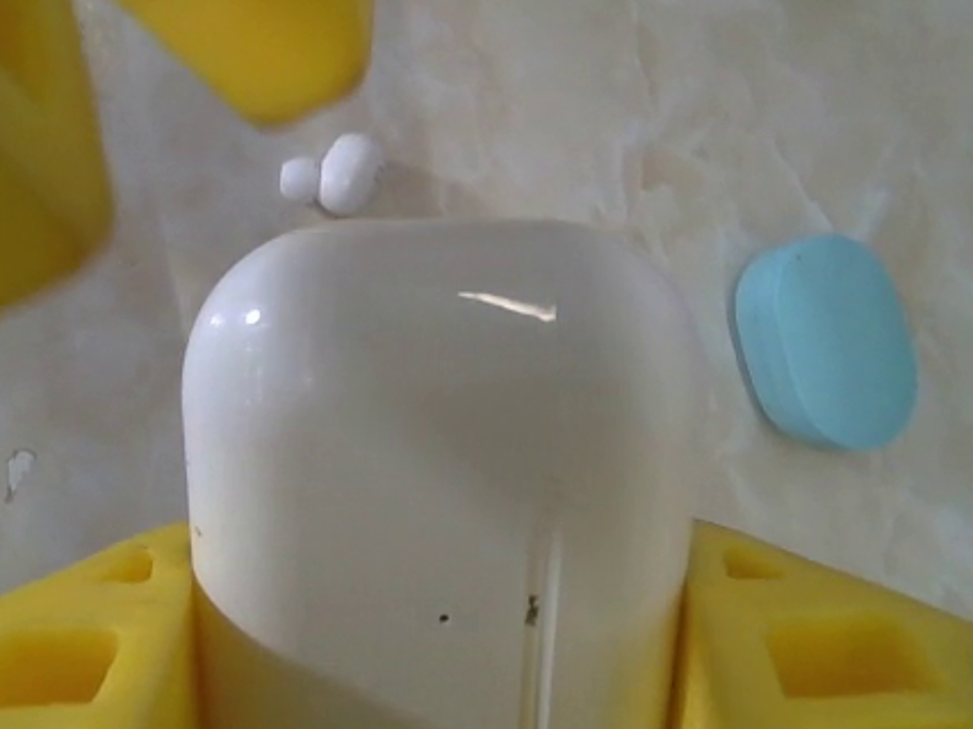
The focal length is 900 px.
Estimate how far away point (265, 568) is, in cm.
7.1
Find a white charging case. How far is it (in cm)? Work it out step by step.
Position in the image: (443, 484)
Endpoints: (190, 500), (693, 500)
Size in the image = 693 - 190 = 503 px
True size ~ 4.1 cm
Depth = focal length * true size / size in the image = 900 * 4.1 / 503 = 7.3 cm
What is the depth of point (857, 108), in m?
0.28
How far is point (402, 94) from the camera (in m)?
0.24
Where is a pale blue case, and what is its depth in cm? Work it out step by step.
Position in the image: (826, 340)
Endpoints: (790, 241), (859, 449)
Size in the image = sqrt((859 - 790)**2 + (449 - 241)**2) = 219 px
True size ~ 5.8 cm
Depth = focal length * true size / size in the image = 900 * 5.8 / 219 = 23.8 cm
